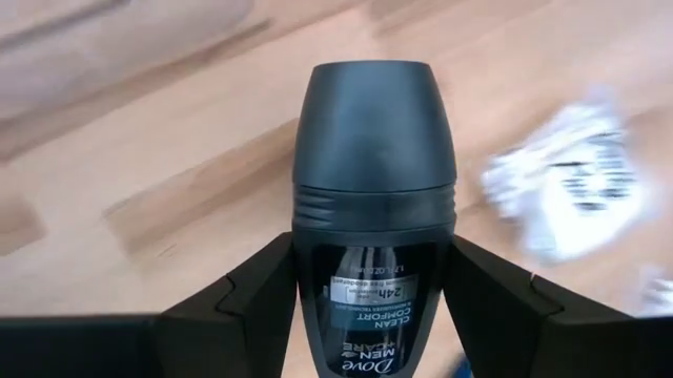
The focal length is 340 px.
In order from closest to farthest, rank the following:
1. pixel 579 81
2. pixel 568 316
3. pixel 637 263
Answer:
pixel 568 316 < pixel 579 81 < pixel 637 263

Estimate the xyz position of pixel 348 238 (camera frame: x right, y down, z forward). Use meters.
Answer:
(0.002, 0.011, 0.084)

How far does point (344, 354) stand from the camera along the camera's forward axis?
91 millimetres

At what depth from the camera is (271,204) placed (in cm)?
19.3

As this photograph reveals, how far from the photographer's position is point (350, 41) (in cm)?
18.9

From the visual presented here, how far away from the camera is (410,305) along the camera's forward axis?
90 millimetres

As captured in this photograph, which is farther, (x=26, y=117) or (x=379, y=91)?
(x=26, y=117)

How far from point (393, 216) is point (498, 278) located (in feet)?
0.087

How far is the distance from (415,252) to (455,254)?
0.039ft

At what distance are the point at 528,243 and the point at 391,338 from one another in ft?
0.479

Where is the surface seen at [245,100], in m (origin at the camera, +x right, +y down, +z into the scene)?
(-0.051, -0.050, 0.184)

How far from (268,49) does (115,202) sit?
0.116 metres

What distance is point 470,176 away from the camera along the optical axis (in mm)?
210

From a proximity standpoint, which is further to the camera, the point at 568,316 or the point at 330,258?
the point at 330,258

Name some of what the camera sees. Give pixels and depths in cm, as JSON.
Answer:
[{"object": "dark grey roll-on deodorant", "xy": [373, 211], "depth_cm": 8.2}]

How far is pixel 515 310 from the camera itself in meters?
0.065

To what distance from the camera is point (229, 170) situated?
188 mm

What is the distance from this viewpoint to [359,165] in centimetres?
8.2
